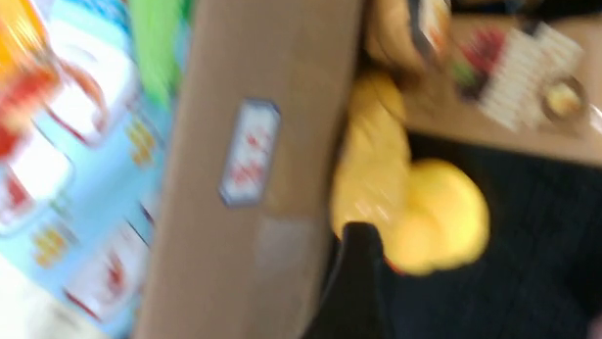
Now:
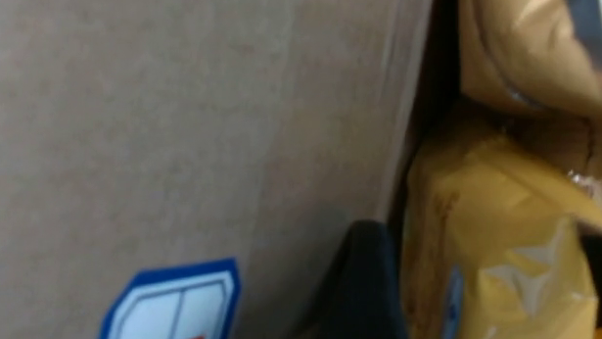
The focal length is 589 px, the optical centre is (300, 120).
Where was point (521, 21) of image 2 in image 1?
[394, 30]
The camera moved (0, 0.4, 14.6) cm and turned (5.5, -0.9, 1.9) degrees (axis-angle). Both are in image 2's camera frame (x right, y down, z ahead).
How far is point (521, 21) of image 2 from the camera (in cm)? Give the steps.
Match in image 1: (394, 30)
Lens distortion: small
With the camera's turn undone = (394, 30) rotated by (-5.5, 0.9, -1.9) degrees = (400, 84)
Shift in x = 400 - 521 = -121 px
Pixels from centre = 400 - 300 = 100 px
Depth = (focal length * move right - pixels from centre * move ahead) / shift = (589 * 0 - 100 * 14.6) / (-121) = (0 - 1460) / (-121) = -1460 / (-121) = 12.1 cm
